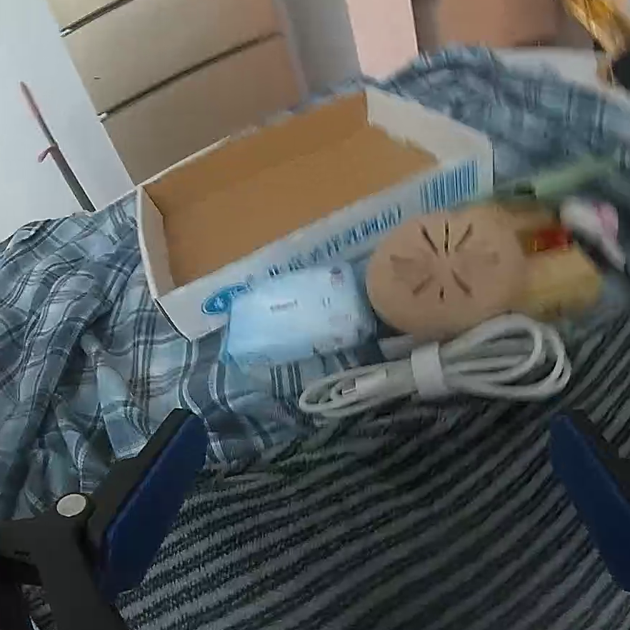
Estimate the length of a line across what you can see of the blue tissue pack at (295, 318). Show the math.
Actual size ≈ 4.7 cm
Endpoints: (285, 275), (305, 358)
Size in the image = √((305 − 285)² + (358 − 275)²) = 85 px
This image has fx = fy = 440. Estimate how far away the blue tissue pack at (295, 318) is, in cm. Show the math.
Depth = focal length × actual size ÷ size in the image = 440 × 4.7 ÷ 85 = 24.3 cm
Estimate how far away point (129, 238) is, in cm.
36.2
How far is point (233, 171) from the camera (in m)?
0.386
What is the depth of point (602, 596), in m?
0.107
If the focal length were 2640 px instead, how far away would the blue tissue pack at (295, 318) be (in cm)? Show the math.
Depth = focal length × actual size ÷ size in the image = 2640 × 4.7 ÷ 85 = 146.0 cm
